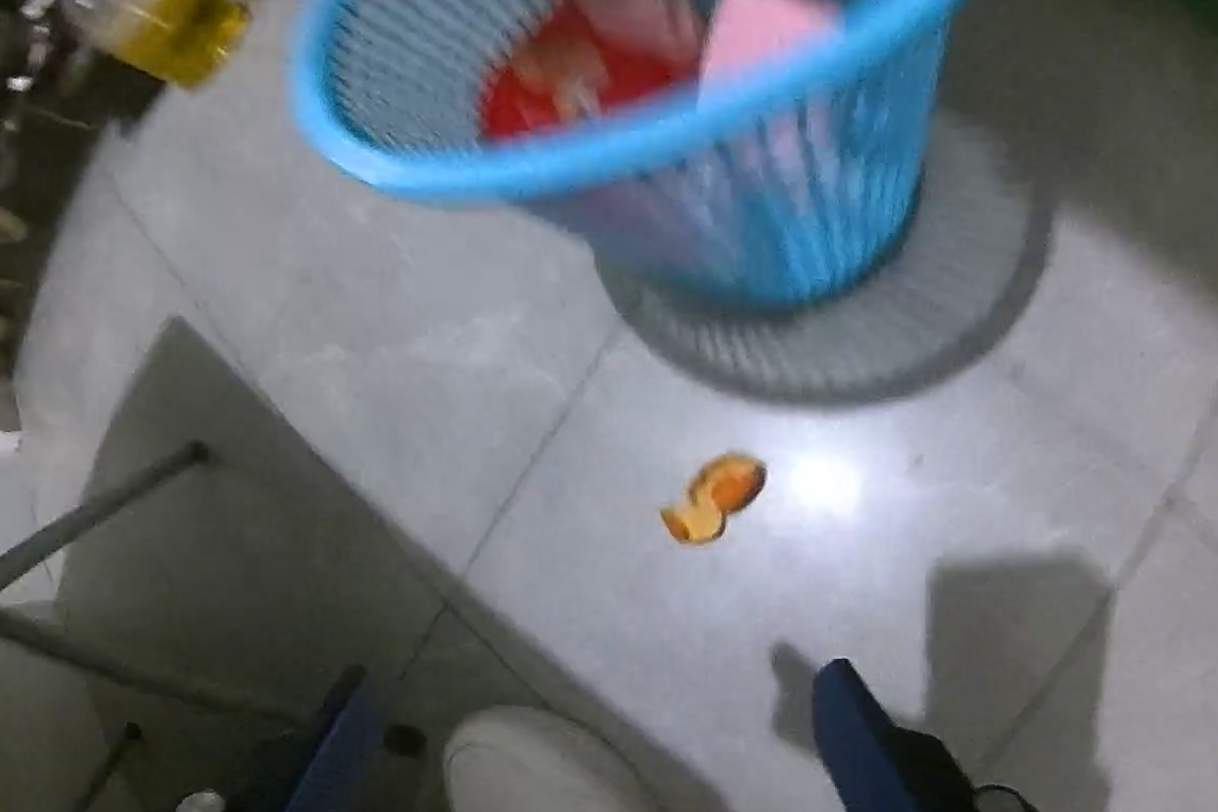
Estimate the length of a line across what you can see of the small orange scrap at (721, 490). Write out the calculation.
Actual size ≈ 5.9 cm
Opposite edges: (675, 540), (754, 457)
Size in the image = √((754 - 675)² + (540 - 457)²) = 115 px
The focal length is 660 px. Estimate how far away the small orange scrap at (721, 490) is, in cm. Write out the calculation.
Depth = focal length · actual size / size in the image = 660 · 5.9 / 115 = 33.9 cm
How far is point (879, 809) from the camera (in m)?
0.09
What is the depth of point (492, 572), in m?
0.40
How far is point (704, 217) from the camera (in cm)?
18.3
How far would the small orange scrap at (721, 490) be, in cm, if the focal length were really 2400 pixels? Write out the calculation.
Depth = focal length · actual size / size in the image = 2400 · 5.9 / 115 = 123.1 cm
